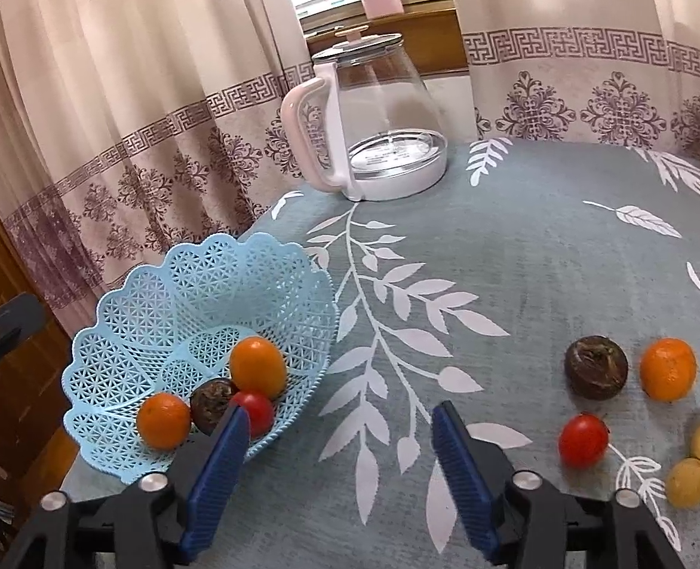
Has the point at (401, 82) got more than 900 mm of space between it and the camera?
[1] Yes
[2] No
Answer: [2]
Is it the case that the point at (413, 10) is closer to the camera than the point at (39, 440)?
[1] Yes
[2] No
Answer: [1]
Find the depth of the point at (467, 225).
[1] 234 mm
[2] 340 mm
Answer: [2]
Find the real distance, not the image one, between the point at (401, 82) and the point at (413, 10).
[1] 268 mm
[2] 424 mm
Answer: [1]
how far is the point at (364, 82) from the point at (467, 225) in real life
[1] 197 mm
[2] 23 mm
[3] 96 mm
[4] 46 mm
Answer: [1]
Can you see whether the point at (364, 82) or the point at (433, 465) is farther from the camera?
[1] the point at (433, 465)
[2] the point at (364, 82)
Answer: [2]
